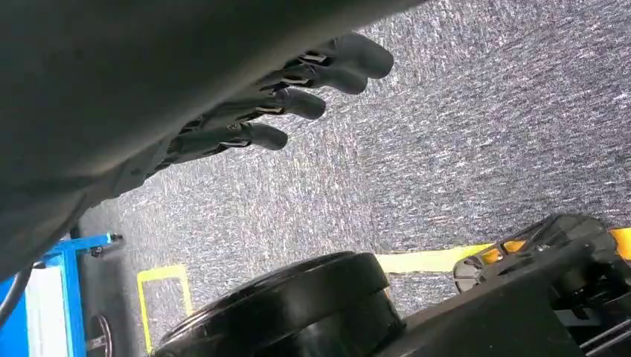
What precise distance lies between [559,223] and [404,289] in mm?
241

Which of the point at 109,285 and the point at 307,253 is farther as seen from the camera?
the point at 109,285

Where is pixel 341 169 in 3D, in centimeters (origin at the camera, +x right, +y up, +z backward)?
(3.6, 1.9, -55.7)

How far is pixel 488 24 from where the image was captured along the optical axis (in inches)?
15.75

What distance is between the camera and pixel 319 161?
58.1 centimetres

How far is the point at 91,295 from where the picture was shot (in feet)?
4.406

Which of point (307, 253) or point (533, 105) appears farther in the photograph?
point (307, 253)

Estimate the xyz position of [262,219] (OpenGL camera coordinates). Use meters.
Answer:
(-0.126, -0.083, -0.691)

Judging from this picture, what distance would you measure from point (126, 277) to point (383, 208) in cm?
104.4

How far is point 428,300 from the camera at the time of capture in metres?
0.496

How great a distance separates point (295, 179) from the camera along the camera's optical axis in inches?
24.45

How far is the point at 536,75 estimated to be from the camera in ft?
1.226

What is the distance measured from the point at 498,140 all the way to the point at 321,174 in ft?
0.951

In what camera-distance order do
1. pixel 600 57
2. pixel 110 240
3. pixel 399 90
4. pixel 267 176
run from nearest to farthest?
1. pixel 600 57
2. pixel 399 90
3. pixel 267 176
4. pixel 110 240

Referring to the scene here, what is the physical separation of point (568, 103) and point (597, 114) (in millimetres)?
30

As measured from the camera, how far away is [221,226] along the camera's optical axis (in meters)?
0.777

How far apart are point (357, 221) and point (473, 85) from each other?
0.897 feet

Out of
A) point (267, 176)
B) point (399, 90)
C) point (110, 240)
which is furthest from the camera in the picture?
point (110, 240)

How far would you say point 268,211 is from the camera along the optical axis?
675 millimetres

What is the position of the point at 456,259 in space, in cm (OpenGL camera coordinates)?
(19.7, -11.5, -45.9)

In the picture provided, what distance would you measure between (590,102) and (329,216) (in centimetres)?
39.8

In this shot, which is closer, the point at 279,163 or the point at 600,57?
the point at 600,57

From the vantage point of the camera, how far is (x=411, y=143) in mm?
475
